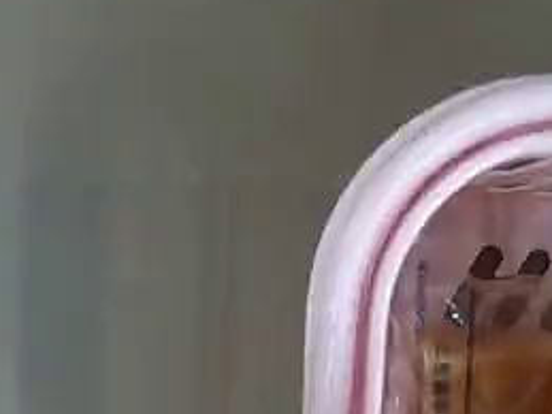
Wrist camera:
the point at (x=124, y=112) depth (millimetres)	313
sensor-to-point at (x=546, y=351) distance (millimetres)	261
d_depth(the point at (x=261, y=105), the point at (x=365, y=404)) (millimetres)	150
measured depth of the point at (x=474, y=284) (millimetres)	306
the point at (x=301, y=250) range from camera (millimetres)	313
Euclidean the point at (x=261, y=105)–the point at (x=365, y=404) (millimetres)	170
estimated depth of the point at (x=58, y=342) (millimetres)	316
